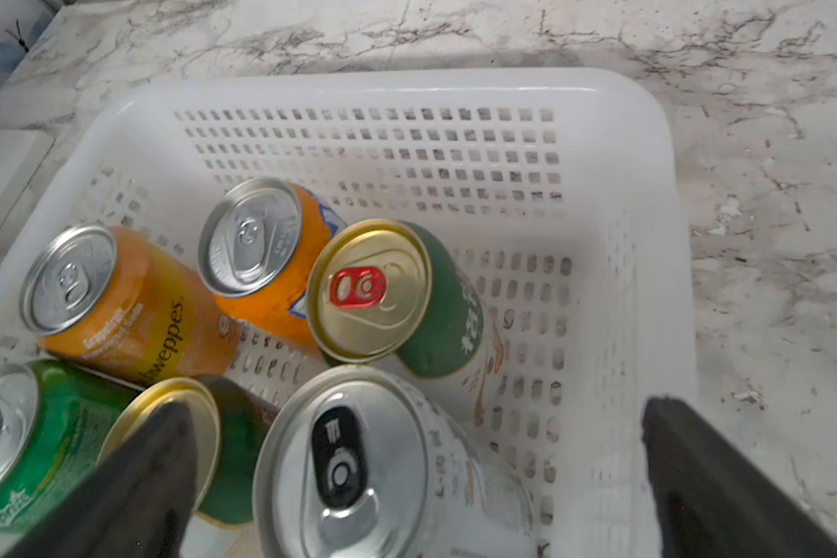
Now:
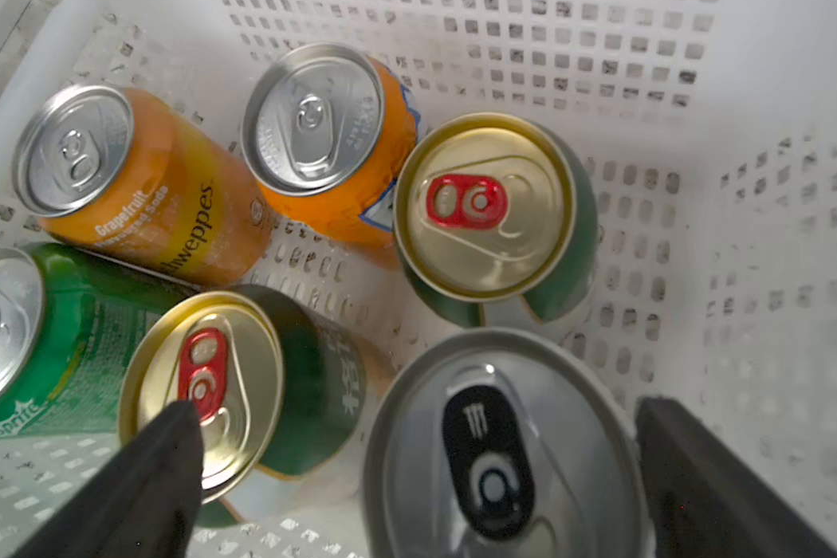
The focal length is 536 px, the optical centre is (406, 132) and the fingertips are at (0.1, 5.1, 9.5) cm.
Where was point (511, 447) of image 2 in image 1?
[353, 444]
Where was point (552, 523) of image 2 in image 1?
[377, 493]
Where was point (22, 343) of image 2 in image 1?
[19, 441]
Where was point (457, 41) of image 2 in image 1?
[381, 165]
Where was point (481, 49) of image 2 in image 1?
[400, 170]
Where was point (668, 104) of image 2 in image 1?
[548, 201]
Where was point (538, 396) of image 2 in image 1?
[374, 409]
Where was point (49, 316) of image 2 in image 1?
[41, 418]
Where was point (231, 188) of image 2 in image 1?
[200, 305]
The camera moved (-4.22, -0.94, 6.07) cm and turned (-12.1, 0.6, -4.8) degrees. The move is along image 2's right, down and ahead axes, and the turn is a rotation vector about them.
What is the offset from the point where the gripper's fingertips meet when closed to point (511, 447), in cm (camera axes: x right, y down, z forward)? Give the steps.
Same point in image 1: (353, 444)
Lens distortion: small
Corrected for the turn = (353, 444) rotated by (12.1, -0.6, 4.8) degrees = (333, 303)
Shift in x = 333 - 511 = -178 px
Pixels from centre = 333 - 406 = -73 px
Depth = (focal length * move right - pixels from centre * move ahead) / shift = (536 * (-4.22) - (-73) * 6.07) / (-178) = (-2261.92 - (-443.11)) / (-178) = -1818.81 / (-178) = 10.2 cm
Right of the camera: about 2.0 cm
Down from the camera: about 5.6 cm
Offset = (right, down, depth) - fingertips = (2.0, 5.6, 10.2) - (0.1, 5.1, 9.5) = (1.9, 0.5, 0.7) cm
Would closing now pinch that exact spot? yes
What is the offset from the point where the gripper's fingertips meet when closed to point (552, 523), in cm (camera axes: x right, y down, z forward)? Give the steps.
Same point in image 1: (377, 493)
Lens distortion: small
Corrected for the turn = (377, 493) rotated by (12.1, -0.6, 4.8) degrees = (352, 344)
Shift in x = 352 - 552 = -200 px
Pixels from centre = 352 - 406 = -54 px
Depth = (focal length * move right - pixels from centre * move ahead) / shift = (536 * (-4.22) - (-54) * 6.07) / (-200) = (-2261.92 - (-327.78)) / (-200) = -1934.14 / (-200) = 9.7 cm
Right of the camera: about 2.6 cm
Down from the camera: about 6.6 cm
Offset = (right, down, depth) - fingertips = (2.6, 6.6, 9.7) - (0.1, 5.1, 9.5) = (2.5, 1.5, 0.2) cm
Would closing now pinch that exact spot? maybe
